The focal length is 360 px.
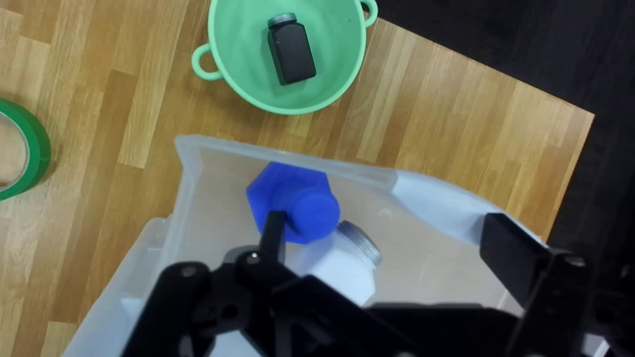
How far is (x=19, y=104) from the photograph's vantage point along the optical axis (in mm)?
358

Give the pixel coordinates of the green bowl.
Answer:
(340,49)

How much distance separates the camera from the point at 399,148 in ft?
1.55

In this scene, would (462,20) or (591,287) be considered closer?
(591,287)

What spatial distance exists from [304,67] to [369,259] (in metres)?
0.25

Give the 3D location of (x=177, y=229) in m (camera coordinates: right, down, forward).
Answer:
(-0.051, 0.018, 0.134)

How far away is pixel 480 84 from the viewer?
48.5cm

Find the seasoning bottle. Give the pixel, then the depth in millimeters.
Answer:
(343,270), 180 millimeters

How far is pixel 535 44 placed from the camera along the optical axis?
4.648 ft

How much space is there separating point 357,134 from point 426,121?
9.6cm

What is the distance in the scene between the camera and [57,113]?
367 millimetres

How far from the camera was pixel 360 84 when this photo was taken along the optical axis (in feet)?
1.45

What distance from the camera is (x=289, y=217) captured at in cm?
16.2

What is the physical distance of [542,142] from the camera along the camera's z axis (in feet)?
1.74

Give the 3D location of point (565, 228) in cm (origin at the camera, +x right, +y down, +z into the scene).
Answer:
(110.9, 21.9, 162.7)

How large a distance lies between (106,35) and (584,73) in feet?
5.77

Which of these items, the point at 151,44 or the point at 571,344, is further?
the point at 151,44

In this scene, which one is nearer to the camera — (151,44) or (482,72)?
(151,44)

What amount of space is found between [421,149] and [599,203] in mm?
1636
